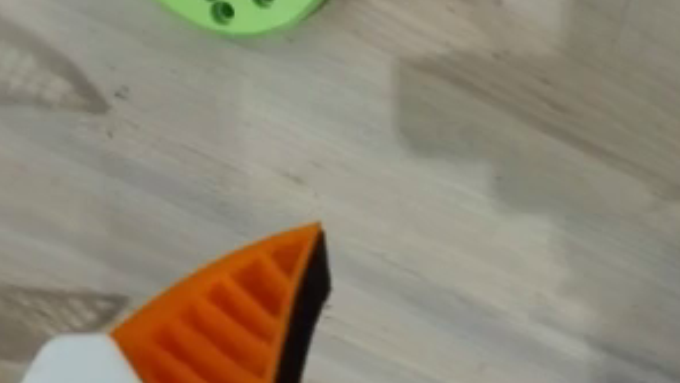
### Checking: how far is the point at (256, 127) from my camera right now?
around 407mm

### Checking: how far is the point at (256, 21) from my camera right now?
around 368mm

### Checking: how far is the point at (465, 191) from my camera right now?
around 399mm

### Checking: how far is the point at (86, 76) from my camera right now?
around 414mm

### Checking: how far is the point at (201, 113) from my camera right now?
around 410mm

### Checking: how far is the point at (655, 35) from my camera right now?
around 356mm

